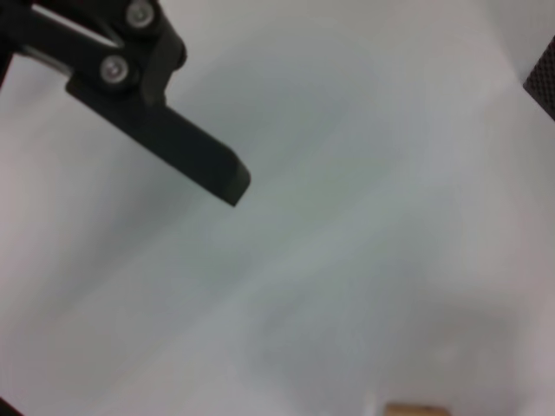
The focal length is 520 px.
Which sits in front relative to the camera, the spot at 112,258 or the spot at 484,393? The spot at 484,393
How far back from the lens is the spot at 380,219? 7.7 inches
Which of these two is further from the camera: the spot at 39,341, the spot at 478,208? The spot at 39,341
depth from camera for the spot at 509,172 7.4 inches
